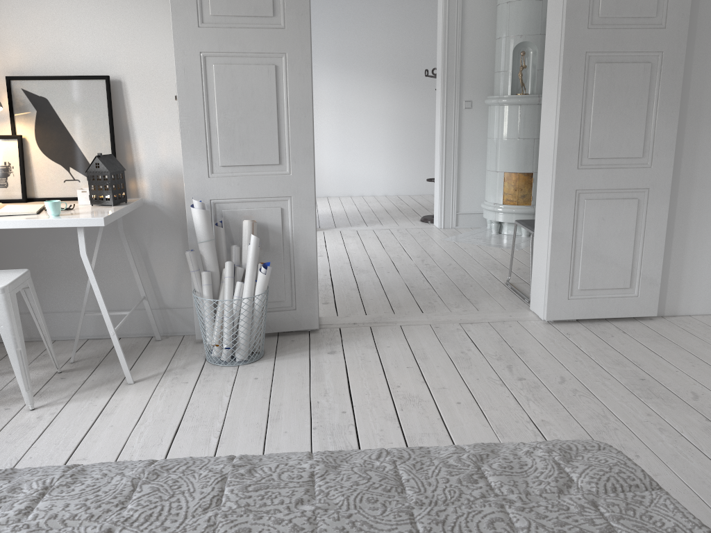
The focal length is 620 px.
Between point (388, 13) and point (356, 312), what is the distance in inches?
243

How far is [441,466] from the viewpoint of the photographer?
1.06m

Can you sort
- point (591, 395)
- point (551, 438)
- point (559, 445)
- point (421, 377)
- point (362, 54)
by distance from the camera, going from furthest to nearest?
point (362, 54)
point (421, 377)
point (591, 395)
point (551, 438)
point (559, 445)

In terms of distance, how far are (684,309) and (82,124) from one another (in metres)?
3.51

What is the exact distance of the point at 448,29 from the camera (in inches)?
239

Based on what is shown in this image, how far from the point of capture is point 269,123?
313 cm

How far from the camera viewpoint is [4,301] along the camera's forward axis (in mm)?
2505

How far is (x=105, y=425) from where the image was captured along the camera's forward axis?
96.0 inches

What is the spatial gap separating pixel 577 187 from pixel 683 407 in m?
1.31

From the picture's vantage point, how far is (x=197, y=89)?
3.01 meters

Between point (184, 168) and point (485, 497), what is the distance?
8.25 feet

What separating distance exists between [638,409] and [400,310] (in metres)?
1.61

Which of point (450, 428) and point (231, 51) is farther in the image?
point (231, 51)

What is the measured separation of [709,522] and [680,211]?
2155 mm

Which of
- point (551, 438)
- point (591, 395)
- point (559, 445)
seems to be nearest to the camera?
point (559, 445)

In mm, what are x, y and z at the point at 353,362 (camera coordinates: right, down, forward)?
(-9, 484, 3034)

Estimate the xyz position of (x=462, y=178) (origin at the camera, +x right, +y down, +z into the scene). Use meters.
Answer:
(1.11, -0.90, 6.44)

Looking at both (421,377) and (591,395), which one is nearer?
(591,395)

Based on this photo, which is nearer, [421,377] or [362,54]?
[421,377]

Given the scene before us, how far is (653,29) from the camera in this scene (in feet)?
10.5

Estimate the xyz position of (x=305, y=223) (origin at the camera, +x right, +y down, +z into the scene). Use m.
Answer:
(-0.27, -0.22, 3.29)

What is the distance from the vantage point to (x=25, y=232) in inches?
128

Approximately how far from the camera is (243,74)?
10.0ft
